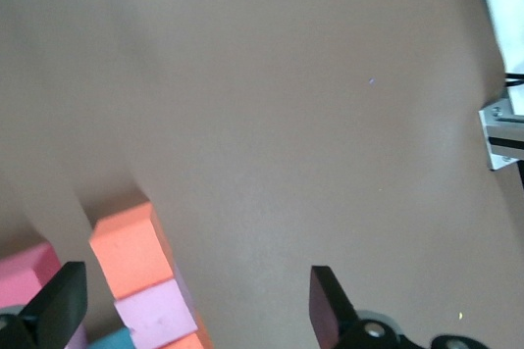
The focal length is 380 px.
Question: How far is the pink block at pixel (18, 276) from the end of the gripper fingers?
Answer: 255 mm in a straight line.

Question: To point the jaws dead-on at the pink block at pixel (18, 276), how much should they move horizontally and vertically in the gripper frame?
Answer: In the gripper frame, pointing the fingers straight at the pink block at pixel (18, 276) calls for a shift of 175 mm left and 75 mm down.

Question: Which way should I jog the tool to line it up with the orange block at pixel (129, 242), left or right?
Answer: Pretty sure it's left.

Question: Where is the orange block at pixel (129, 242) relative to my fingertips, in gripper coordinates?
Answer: It's 77 mm left, 47 mm down and 182 mm forward in the gripper's frame.

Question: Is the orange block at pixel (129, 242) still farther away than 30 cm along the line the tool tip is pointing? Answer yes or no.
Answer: no

